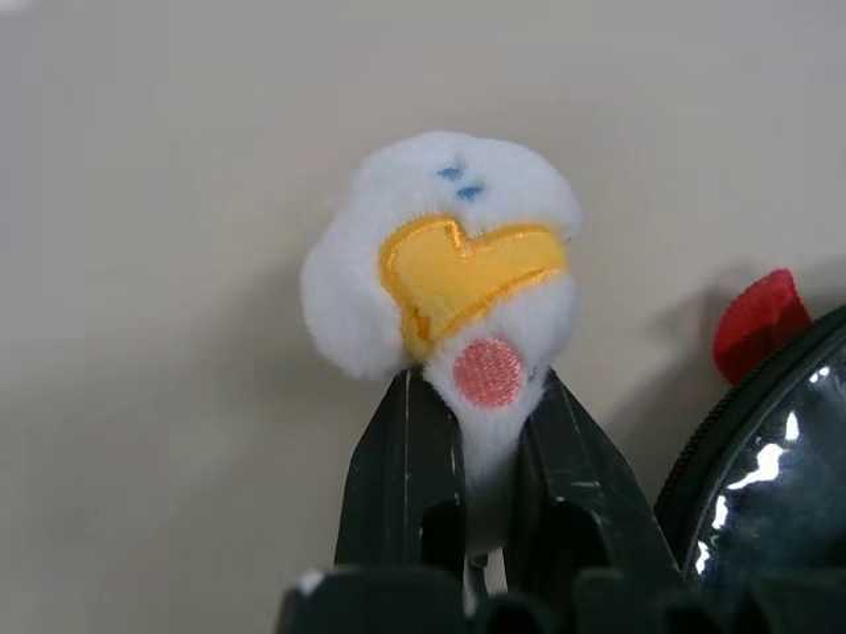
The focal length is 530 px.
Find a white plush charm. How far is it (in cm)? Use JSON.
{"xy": [439, 267], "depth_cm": 7.8}
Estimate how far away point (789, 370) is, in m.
0.12
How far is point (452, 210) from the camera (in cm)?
8.2
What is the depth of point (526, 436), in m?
0.07
